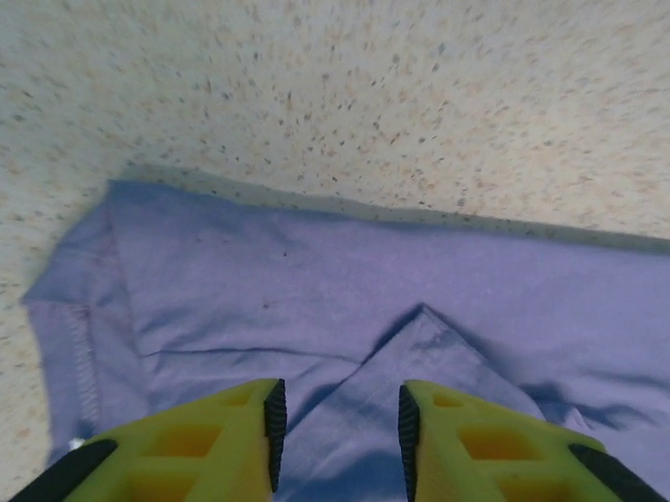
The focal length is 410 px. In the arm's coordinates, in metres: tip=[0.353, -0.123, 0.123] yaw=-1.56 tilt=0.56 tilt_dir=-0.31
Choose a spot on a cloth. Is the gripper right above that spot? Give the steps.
Cloth: at (178, 297)
Where the gripper would land: (299, 334)
Offset right in the picture ≈ -0.056 m
Offset up in the picture ≈ 0.019 m
Picture right, in the arm's axes = (cos(yaw), sin(yaw)) = (cos(-1.56), sin(-1.56)) = (0.011, -1.000)
Picture up, in the arm's axes = (-sin(yaw), cos(yaw)) = (1.000, 0.011)
Move = offset right × picture right + offset up × picture up = -0.056 × (0.011, -1.000) + 0.019 × (1.000, 0.011) = (0.018, 0.056) m
Target = tip + move = (0.353, -0.123) + (0.018, 0.056) = (0.371, -0.067) m
Distance to move = √(0.018² + 0.056²) = 0.059 m
Lined up (within 0.02 m)? 0.059 ≥ 0.02, so no
